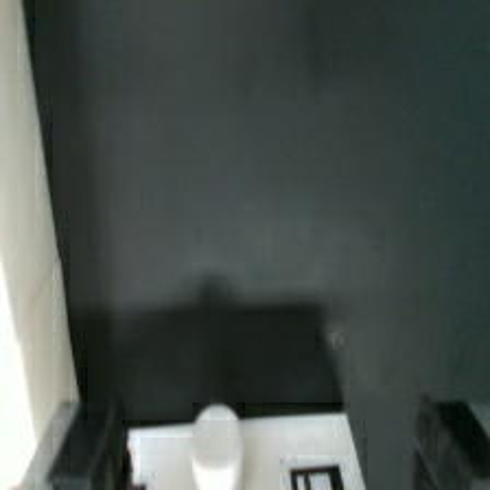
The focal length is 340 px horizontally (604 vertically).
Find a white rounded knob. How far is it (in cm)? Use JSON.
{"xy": [215, 449], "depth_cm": 12.1}
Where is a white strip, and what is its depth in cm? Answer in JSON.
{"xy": [18, 219], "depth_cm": 10.5}
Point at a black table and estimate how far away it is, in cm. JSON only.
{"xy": [263, 197], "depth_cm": 12.6}
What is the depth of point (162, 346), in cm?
14.0
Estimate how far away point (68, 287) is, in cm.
13.0
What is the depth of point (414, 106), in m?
0.12
